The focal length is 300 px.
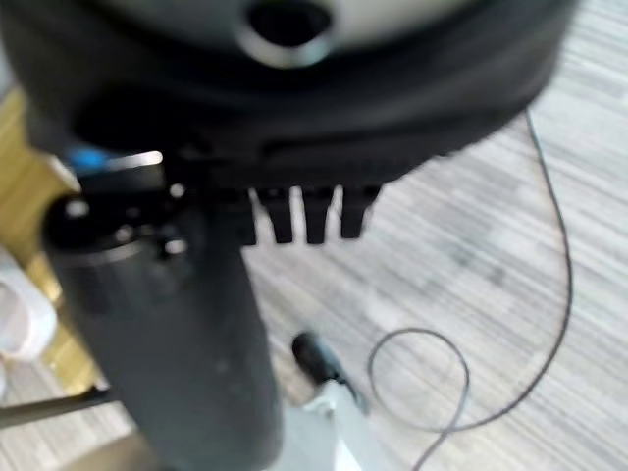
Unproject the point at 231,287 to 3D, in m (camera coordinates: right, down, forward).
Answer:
(-0.017, 0.009, 0.061)

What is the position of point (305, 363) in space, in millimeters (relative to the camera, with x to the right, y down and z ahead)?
(-11, 218, 540)

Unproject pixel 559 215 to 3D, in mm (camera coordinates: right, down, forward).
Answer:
(455, -53, 539)

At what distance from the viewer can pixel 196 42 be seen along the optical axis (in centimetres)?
4.1

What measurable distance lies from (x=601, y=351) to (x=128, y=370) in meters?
0.67

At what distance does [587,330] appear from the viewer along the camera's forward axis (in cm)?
48.2

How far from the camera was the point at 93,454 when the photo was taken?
3.87 inches

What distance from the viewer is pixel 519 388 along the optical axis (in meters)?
0.48

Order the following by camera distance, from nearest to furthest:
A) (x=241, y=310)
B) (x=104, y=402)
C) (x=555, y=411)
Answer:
(x=241, y=310), (x=555, y=411), (x=104, y=402)

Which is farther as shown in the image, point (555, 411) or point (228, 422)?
point (555, 411)

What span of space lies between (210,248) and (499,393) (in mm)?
599

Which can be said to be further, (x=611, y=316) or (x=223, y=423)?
(x=611, y=316)

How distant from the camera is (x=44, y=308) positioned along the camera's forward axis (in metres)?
0.39

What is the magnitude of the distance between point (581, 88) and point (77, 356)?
43.59 inches

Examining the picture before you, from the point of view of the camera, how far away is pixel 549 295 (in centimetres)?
50.8

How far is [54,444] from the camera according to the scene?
643mm

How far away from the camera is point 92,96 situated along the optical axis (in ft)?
0.15

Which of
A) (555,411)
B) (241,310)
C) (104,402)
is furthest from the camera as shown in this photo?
(104,402)

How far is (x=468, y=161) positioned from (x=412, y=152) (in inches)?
25.21

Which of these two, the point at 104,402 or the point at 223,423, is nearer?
the point at 223,423

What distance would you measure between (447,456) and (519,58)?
608 millimetres

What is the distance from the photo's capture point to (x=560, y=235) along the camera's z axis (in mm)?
528

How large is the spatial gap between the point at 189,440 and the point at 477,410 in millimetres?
569
